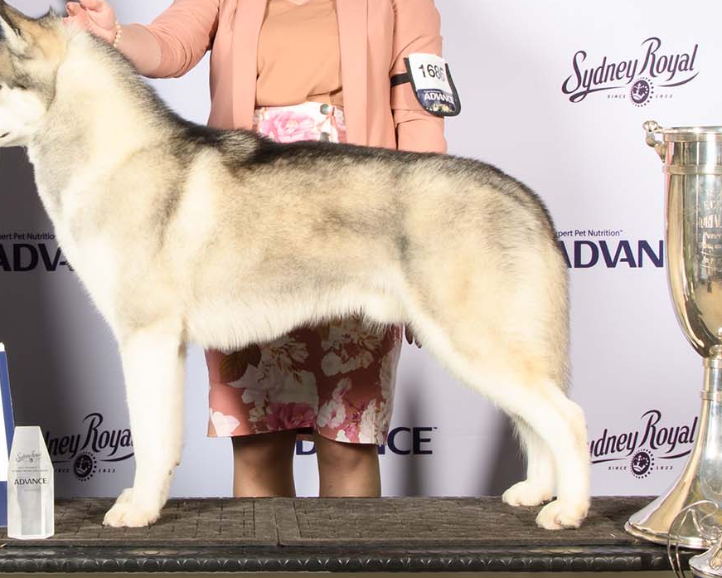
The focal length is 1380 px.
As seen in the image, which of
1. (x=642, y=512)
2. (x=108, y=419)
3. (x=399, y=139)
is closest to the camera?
(x=642, y=512)

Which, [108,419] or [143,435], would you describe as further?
[108,419]

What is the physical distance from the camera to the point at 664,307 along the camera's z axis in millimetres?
5291

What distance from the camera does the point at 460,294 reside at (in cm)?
320

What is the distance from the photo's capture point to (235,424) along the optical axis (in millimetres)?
4048

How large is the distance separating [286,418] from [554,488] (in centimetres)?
96

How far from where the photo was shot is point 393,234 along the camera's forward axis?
3.25 metres

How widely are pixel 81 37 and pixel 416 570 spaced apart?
5.01 feet

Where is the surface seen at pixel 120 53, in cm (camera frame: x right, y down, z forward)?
(-61, -59, 344)

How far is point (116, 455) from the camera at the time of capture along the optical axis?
204 inches

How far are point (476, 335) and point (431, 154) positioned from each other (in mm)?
453

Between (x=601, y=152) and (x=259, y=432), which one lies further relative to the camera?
(x=601, y=152)

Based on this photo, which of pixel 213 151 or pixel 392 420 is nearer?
pixel 213 151

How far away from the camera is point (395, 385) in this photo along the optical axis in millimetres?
4946

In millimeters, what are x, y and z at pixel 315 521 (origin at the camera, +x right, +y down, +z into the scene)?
(-107, 538, 3225)

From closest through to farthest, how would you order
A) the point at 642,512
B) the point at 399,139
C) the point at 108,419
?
the point at 642,512 < the point at 399,139 < the point at 108,419

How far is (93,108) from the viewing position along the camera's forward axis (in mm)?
3333

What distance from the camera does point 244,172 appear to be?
10.9 feet

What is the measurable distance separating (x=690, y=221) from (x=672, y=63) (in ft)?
7.01

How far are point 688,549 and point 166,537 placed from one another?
1.10m

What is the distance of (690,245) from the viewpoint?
10.5 ft

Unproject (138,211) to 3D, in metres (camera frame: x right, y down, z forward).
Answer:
(-0.53, -0.19, 3.27)

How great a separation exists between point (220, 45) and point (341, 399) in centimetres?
108
